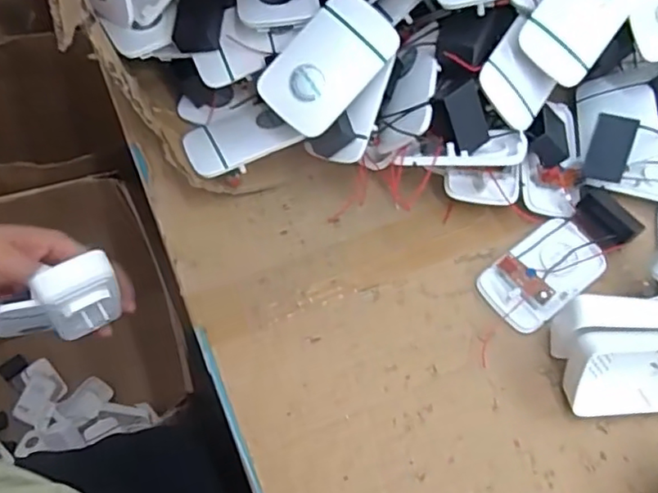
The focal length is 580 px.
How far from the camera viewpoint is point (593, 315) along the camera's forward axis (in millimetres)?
372

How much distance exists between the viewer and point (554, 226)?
1.482 ft

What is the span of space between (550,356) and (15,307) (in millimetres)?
409

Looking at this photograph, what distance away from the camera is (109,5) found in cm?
43.2

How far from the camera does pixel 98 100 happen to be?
1.200m

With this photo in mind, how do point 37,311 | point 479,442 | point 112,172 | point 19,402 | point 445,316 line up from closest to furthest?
point 479,442, point 445,316, point 37,311, point 112,172, point 19,402

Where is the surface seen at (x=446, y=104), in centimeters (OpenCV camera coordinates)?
(8.1, -9.6, 39.8)

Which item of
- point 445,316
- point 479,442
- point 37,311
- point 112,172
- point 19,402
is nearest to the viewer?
point 479,442

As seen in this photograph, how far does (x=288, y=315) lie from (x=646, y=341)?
242 mm

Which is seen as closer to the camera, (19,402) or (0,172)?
(0,172)

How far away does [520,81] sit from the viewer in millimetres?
442

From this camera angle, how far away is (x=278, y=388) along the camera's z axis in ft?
1.298

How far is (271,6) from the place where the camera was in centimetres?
42.1

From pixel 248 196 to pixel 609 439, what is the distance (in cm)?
32.1

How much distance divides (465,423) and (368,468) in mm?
73

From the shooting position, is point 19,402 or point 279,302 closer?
point 279,302

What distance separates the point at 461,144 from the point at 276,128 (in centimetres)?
13.6

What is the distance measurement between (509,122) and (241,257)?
229 millimetres

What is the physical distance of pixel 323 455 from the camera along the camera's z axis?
1.231 feet

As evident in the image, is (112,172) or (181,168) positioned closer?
(181,168)

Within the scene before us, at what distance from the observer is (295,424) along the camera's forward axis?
1.263ft

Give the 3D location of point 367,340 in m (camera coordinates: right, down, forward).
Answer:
(0.028, 0.069, 0.413)

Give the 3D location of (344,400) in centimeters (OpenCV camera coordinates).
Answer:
(1.1, 10.7, 39.2)
